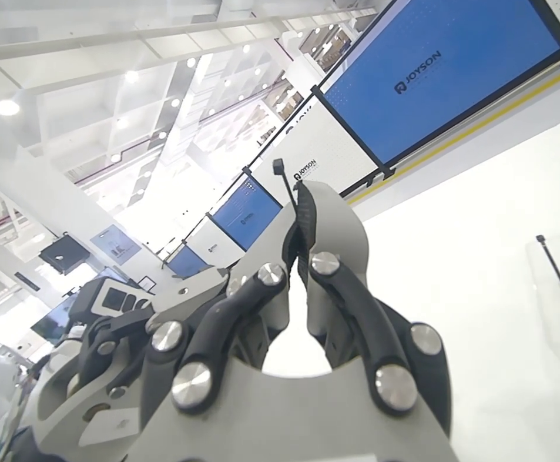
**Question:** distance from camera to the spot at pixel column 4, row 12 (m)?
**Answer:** 4.70m

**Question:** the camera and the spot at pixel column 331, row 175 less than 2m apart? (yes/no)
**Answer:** no

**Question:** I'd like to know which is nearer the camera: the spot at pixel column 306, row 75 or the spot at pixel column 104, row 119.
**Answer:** the spot at pixel column 104, row 119

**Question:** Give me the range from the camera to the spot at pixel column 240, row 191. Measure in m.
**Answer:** 3.43m

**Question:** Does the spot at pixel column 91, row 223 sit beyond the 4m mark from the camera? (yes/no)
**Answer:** yes

